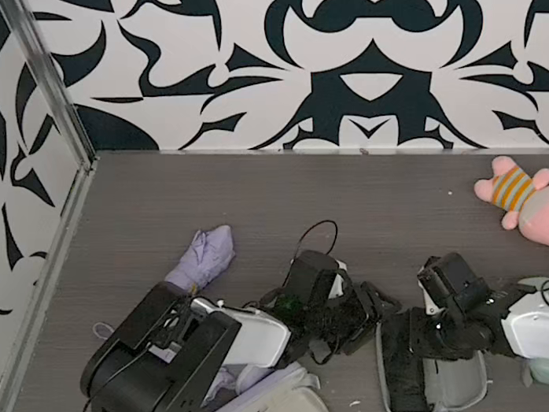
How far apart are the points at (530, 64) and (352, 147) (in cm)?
39.1
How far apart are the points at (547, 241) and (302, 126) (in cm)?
52.8
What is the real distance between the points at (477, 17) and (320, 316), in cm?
59.8
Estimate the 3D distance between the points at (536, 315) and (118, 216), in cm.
83.1
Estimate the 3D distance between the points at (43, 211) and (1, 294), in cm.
23.2
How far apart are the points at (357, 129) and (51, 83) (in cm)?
58.9
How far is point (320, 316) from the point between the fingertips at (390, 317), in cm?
16.4
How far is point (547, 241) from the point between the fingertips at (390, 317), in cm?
32.6
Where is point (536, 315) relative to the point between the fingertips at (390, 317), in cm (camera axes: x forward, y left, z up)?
-32.5, -12.9, 5.9
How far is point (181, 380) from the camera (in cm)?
51.2
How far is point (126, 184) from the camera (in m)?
1.20
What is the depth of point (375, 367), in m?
0.92
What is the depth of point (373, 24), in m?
1.05
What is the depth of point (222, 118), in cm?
119.8
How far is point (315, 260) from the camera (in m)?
0.81
